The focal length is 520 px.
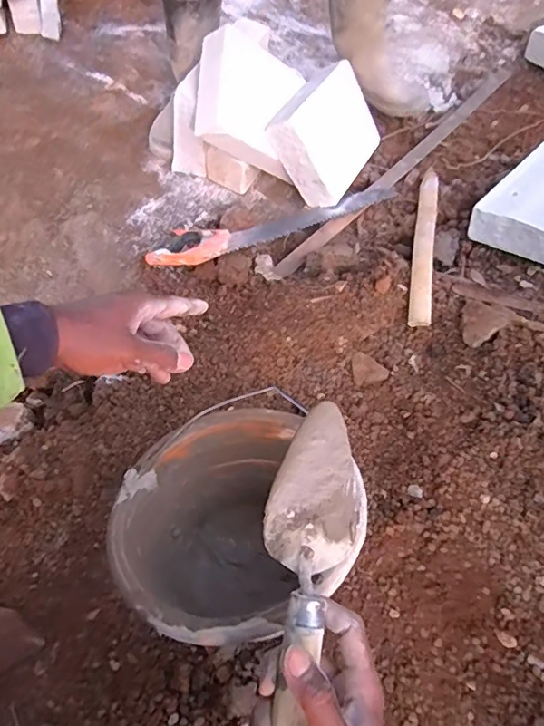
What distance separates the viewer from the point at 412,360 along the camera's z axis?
0.91 meters

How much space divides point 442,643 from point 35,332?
54.1 centimetres

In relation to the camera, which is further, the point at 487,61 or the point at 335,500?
the point at 487,61

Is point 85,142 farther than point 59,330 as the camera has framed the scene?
Yes

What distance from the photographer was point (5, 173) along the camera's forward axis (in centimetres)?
117.7

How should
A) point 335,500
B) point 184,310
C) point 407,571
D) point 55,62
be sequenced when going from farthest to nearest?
point 55,62 → point 407,571 → point 184,310 → point 335,500

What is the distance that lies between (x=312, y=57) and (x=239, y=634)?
1.51 m

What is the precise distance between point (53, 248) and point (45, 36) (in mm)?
764

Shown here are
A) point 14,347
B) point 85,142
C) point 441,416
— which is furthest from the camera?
point 85,142

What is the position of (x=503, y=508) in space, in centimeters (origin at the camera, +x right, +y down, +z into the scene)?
(29.9, 18.8, 67.2)

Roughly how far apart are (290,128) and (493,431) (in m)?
0.68

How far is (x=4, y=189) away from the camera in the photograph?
1155 mm

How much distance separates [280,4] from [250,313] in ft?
3.92

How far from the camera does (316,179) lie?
109.5 cm

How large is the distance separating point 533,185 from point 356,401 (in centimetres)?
62.3

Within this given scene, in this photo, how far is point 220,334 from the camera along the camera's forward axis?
920 mm

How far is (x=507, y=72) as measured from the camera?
4.721ft

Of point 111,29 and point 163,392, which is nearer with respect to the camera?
point 163,392

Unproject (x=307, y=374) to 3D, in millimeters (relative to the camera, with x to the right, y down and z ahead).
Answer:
(59, 19, 857)

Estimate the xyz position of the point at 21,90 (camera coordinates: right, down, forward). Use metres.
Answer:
(-0.636, -0.693, 1.313)

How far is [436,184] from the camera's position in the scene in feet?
3.83

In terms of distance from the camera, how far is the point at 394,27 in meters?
1.57

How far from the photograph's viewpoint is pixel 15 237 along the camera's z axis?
1101 millimetres
